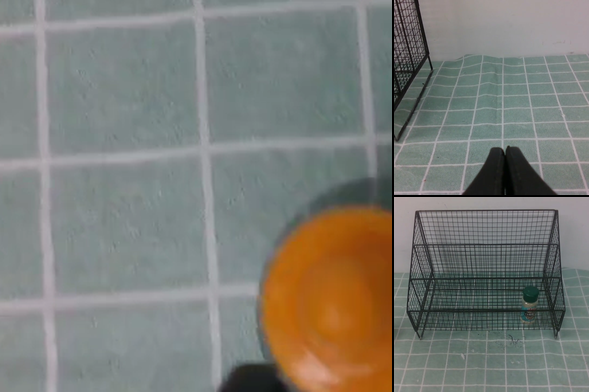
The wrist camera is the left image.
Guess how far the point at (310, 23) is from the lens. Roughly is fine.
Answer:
353 mm
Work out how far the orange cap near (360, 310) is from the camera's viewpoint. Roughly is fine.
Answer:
175 mm
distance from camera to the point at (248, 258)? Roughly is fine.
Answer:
347 mm
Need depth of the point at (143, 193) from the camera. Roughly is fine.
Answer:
357 mm
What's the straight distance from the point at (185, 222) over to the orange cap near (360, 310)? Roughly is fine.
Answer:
180 mm
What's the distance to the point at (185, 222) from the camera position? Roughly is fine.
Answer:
353 mm
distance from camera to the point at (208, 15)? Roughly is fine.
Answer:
360 mm
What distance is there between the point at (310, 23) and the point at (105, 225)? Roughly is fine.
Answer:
84 mm
